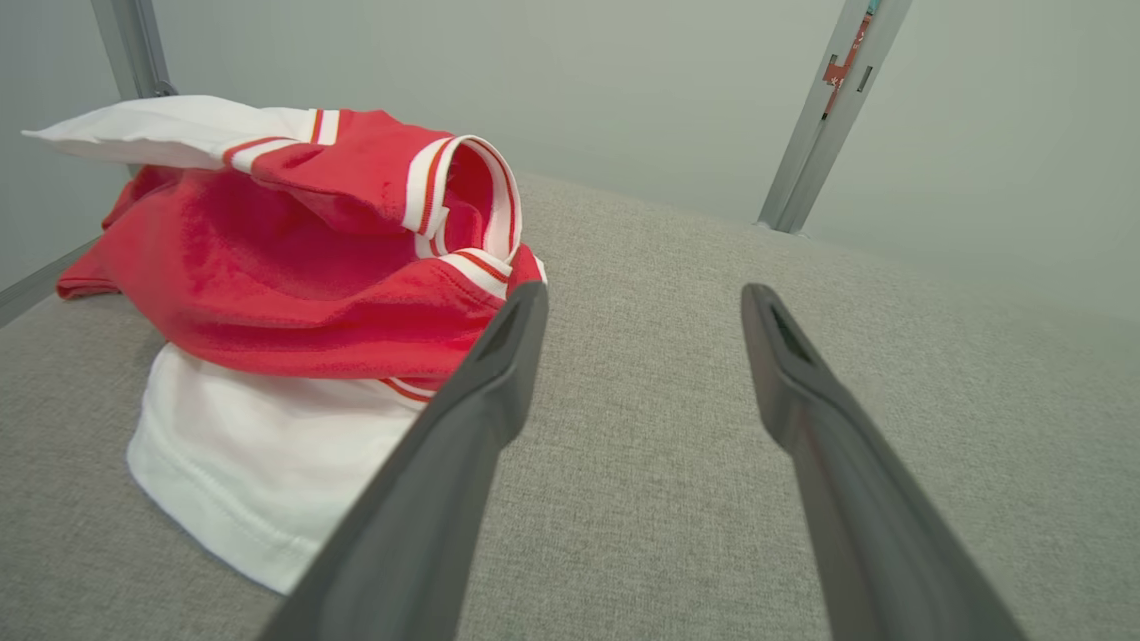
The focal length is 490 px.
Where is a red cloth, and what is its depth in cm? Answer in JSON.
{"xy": [324, 261], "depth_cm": 21.8}
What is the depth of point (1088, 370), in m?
0.38
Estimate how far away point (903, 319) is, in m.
0.37
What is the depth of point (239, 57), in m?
0.71
